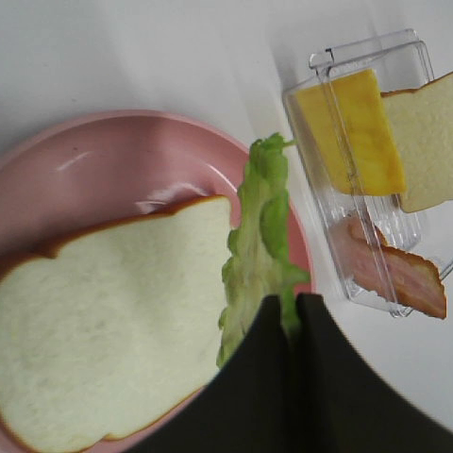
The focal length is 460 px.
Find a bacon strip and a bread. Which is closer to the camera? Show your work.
Bacon strip: at (415, 276), depth ~ 30.8 cm
Bread: at (105, 332), depth ~ 21.9 cm
Compare the depths: 21.9 < 30.8
Answer: bread
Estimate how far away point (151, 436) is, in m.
0.063
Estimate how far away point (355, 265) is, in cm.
35.9
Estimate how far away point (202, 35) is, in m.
0.302
